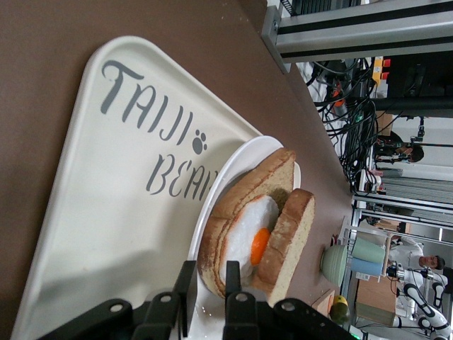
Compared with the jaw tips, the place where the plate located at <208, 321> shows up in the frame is lower.
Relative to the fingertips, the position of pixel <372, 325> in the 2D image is lower.
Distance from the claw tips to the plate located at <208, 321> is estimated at 0.102 metres.
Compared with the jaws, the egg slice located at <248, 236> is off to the right.
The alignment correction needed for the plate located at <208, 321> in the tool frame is 0.008 metres left and 0.075 metres down.
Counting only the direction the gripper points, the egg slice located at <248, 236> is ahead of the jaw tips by 0.078 metres.
